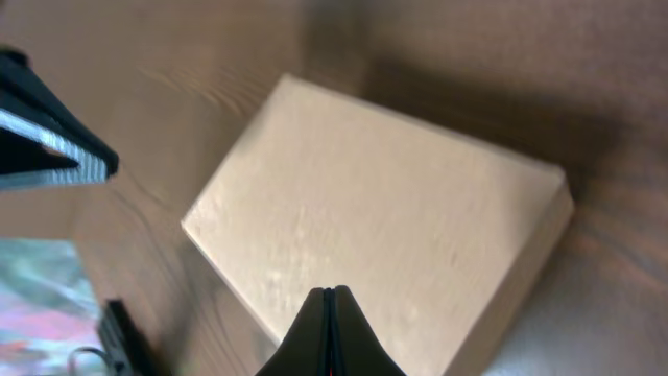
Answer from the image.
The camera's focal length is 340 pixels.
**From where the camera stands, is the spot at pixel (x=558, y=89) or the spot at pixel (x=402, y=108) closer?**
the spot at pixel (x=558, y=89)

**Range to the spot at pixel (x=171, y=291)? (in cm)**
49.2 cm

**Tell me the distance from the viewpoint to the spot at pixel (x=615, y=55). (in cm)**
21.2 cm

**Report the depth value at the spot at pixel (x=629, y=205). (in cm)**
19.6 cm

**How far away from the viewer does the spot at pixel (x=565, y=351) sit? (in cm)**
20.3 cm

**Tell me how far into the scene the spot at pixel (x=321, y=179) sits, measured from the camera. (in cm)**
20.9 cm

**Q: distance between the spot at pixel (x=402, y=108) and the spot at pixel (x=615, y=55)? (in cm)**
14.7 cm

